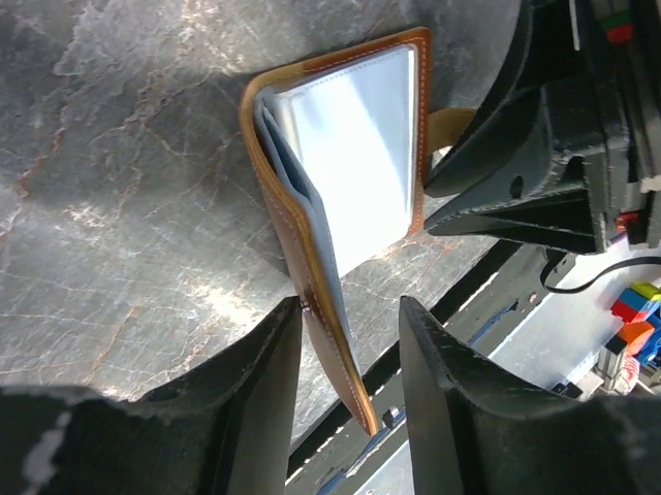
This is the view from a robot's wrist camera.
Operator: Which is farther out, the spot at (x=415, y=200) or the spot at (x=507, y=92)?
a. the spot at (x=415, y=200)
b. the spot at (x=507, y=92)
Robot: a
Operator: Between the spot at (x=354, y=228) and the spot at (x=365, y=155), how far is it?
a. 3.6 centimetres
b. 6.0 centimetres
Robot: a
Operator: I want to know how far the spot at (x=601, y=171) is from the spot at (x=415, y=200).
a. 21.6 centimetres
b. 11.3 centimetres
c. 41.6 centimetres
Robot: b
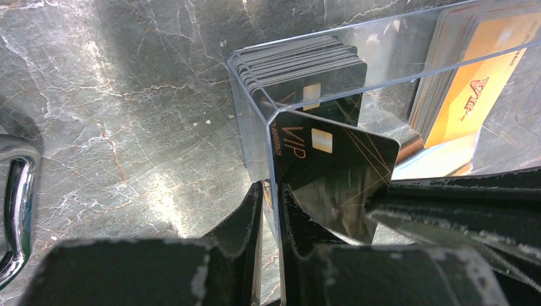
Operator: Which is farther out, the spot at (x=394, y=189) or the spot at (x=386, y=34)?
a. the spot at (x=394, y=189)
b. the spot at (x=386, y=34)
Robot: b
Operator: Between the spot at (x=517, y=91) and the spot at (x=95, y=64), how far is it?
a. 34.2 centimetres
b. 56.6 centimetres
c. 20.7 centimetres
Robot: a
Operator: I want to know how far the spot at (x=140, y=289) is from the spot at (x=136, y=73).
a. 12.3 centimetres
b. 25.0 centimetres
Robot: a
